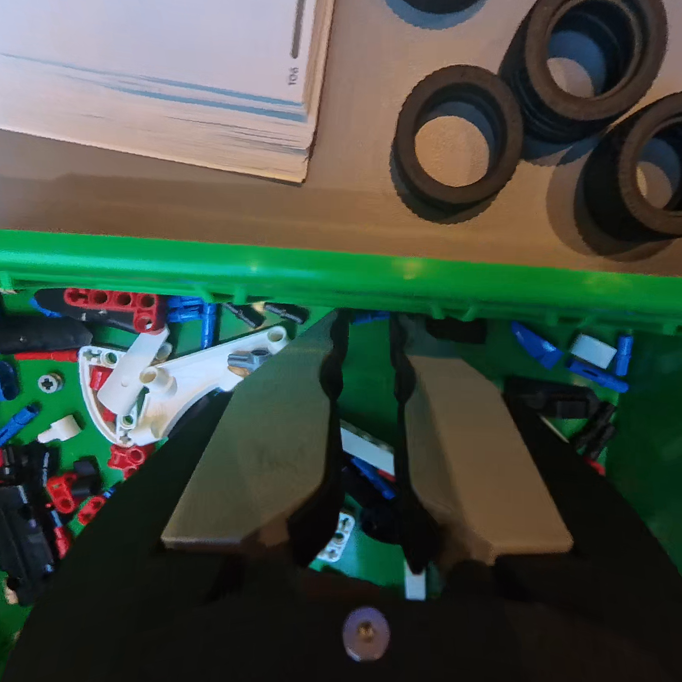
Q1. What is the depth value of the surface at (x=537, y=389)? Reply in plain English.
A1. Around 6in.

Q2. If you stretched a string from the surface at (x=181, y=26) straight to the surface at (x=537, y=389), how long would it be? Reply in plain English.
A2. I get 7in.

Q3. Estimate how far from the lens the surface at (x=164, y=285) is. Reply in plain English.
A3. Depth: 4in.

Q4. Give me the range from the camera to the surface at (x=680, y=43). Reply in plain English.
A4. Estimated at 5in.

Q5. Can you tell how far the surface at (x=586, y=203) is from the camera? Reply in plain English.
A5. Roughly 6in from the viewpoint.

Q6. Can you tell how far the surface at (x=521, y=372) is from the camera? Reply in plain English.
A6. It's about 6in away.

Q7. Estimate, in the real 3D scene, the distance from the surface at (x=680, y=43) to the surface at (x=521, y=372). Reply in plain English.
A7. Straight line: 5in.

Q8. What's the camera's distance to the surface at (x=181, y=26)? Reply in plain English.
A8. Roughly 5in.

